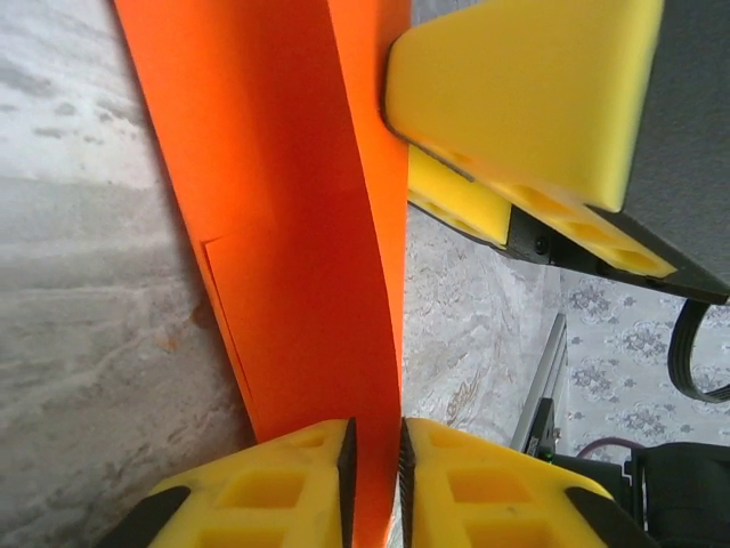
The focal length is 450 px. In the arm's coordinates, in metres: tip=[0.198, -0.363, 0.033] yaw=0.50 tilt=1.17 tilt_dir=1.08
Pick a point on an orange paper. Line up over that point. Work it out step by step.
Orange paper: pixel (288, 168)
Where the gripper would land: (376, 443)
Gap right in the picture ≈ -0.027 m
Gap up in the picture ≈ 0.051 m
Picture right, in the arm's axes = (cos(yaw), sin(yaw)) = (cos(0.50), sin(0.50)) = (0.878, 0.479)
Picture up, in the arm's axes = (-sin(yaw), cos(yaw)) = (-0.479, 0.878)
Move = gap right * picture right + gap up * picture up = -0.027 * (0.878, 0.479) + 0.051 * (-0.479, 0.878) = (-0.048, 0.032) m
New position = tip + move = (0.198, -0.363) + (-0.048, 0.032) = (0.150, -0.331) m
Length of the move = sqrt((-0.048)^2 + 0.032^2) = 0.058 m
Lined up before moving (within 0.02 m)? 0.058 >= 0.02, so no
